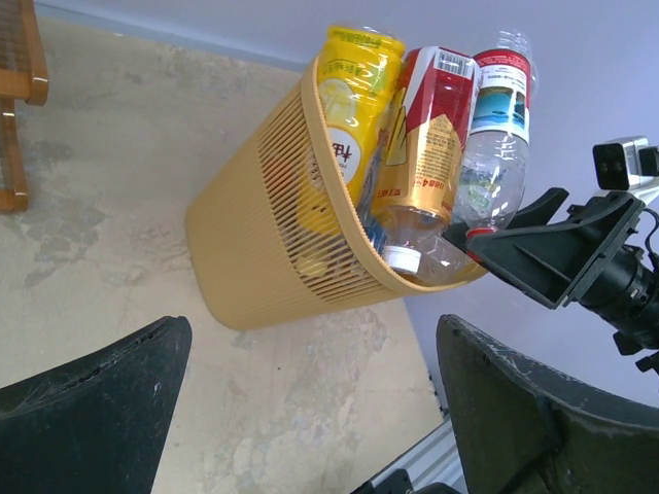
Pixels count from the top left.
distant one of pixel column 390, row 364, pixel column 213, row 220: pixel column 390, row 364
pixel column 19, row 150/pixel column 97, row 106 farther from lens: pixel column 97, row 106
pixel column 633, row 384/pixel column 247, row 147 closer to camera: pixel column 247, row 147
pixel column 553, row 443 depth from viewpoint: 7.0 centimetres
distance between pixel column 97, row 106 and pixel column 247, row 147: 24.0 centimetres
